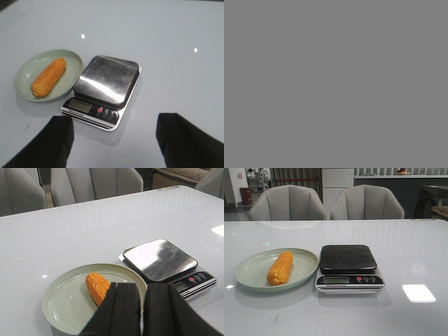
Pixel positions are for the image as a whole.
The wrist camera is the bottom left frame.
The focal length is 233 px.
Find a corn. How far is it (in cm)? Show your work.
Location: (98, 286)
Endpoints: (90, 293), (105, 278)
Span in the image = √((105 - 90)² + (293 - 278)²) = 21 px
Physical span ≈ 4.0 cm
Depth = focal length · physical span / span in the image = 233 · 4.0 / 21 = 44.4 cm
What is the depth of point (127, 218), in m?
0.824
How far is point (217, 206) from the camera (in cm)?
95.7
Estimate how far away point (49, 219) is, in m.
0.790
